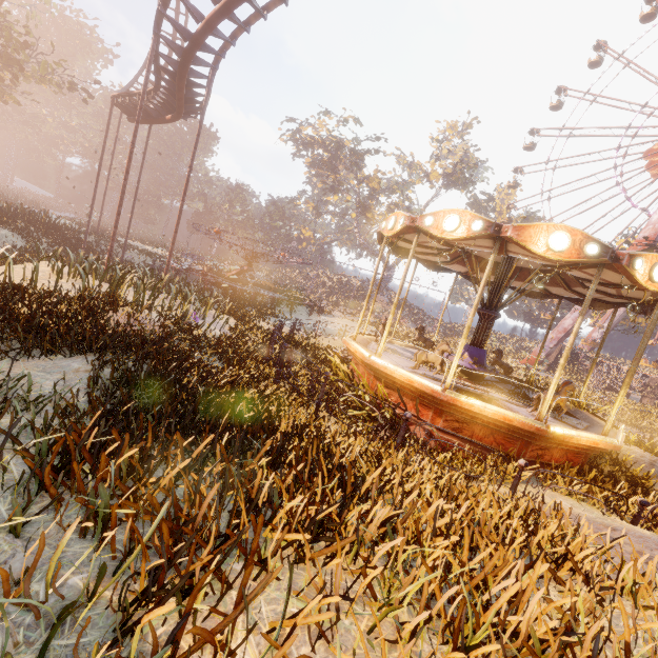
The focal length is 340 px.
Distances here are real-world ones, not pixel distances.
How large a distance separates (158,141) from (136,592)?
90.7m

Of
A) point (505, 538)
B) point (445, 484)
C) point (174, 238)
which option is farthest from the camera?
point (174, 238)

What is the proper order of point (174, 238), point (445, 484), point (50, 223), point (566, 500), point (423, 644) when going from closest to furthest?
point (423, 644)
point (445, 484)
point (566, 500)
point (174, 238)
point (50, 223)

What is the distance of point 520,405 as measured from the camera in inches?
339

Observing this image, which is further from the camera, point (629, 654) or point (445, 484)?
point (445, 484)

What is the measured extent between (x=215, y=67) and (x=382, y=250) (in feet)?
33.0

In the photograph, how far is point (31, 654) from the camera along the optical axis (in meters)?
1.30

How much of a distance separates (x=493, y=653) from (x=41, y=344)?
6942 mm

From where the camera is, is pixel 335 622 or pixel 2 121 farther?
pixel 2 121

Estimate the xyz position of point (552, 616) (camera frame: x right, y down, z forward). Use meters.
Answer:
(1.46, 1.87, 2.21)

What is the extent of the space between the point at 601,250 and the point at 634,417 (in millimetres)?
21941

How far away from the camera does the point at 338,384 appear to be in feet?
31.2

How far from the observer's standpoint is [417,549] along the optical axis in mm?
2126

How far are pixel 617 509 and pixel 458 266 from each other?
27.9 ft

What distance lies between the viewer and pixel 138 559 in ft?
6.15

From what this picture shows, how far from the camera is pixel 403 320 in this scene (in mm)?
47814

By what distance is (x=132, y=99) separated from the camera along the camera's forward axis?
1026 inches

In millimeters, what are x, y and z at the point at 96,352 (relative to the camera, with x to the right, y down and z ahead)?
(-4003, 394, 5801)

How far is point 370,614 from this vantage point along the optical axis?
1.81m

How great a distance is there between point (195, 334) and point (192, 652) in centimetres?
829

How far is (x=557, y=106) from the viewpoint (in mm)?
46331

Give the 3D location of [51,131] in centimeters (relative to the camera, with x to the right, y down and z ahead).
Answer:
(-4931, -3518, 5947)
